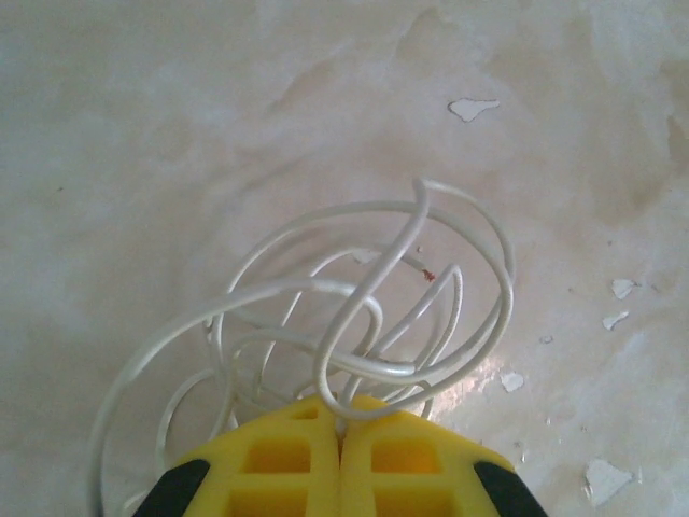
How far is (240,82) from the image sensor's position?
0.349ft

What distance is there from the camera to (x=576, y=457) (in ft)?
0.40

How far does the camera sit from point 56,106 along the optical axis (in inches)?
3.78

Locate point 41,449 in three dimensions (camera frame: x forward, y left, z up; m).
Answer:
(0.090, 0.064, -0.041)

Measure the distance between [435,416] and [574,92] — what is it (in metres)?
0.11

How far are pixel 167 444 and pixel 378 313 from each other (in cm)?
5.8

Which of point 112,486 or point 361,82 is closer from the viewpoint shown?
point 112,486

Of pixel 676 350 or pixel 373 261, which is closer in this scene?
pixel 373 261

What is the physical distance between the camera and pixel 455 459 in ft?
0.21

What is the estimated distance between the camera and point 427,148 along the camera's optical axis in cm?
11.7

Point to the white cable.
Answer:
[371,323]

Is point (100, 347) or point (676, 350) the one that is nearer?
point (100, 347)

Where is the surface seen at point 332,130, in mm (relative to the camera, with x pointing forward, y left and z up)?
(111, 1, 34)

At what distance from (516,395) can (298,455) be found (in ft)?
0.24

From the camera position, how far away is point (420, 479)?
60 mm

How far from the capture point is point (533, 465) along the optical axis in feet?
0.38

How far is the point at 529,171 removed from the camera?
4.87 inches

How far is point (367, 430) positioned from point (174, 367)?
0.05 meters
